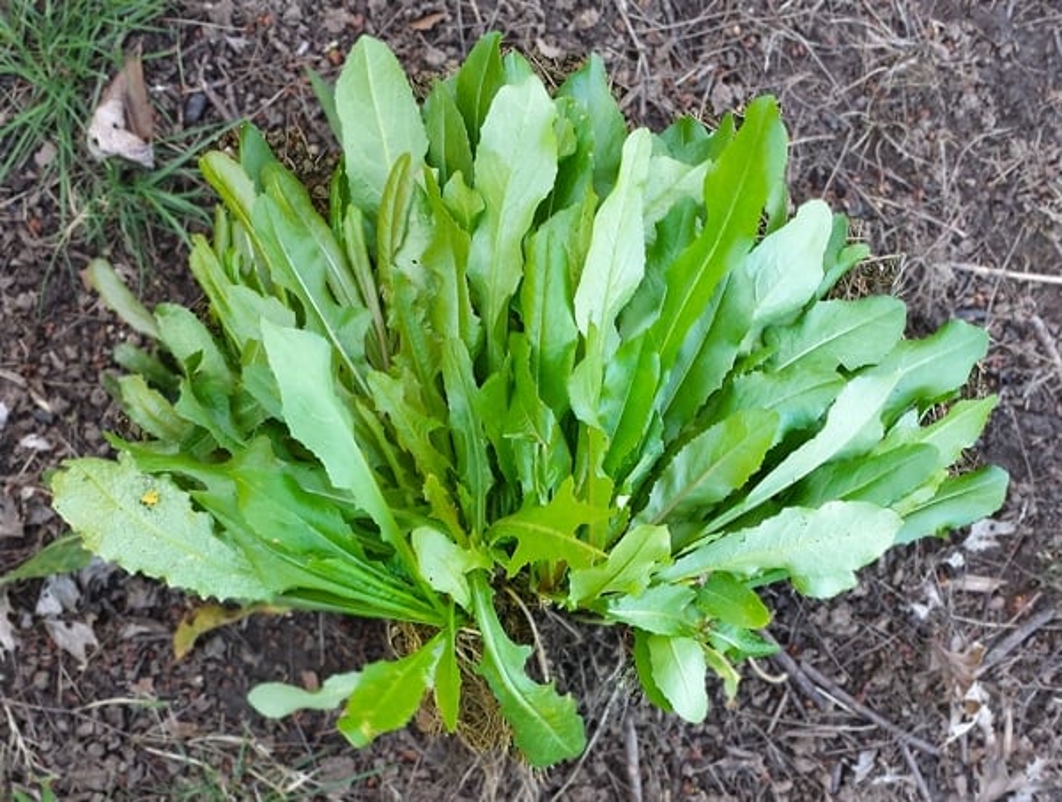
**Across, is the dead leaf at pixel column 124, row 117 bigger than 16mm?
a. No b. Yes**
b

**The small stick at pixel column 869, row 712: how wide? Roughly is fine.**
5mm

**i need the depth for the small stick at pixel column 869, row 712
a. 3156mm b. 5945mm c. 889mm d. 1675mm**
c

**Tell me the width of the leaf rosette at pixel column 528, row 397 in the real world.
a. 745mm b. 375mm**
b

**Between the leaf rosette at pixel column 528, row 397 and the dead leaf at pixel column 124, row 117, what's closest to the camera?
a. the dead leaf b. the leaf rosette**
b

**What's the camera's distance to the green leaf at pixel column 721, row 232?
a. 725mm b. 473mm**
a

